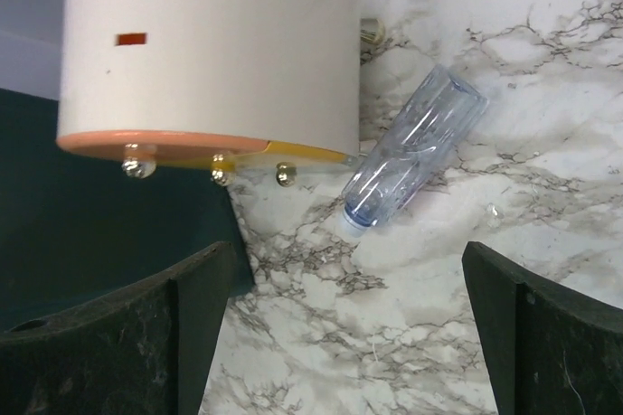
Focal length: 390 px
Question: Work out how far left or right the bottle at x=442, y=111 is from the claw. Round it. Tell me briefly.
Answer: Best guess: 3 inches right.

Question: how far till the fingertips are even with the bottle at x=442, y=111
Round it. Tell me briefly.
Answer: Still 8 inches.

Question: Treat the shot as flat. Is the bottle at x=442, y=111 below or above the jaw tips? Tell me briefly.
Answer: The bottle at x=442, y=111 appears above the jaw tips in the shot.

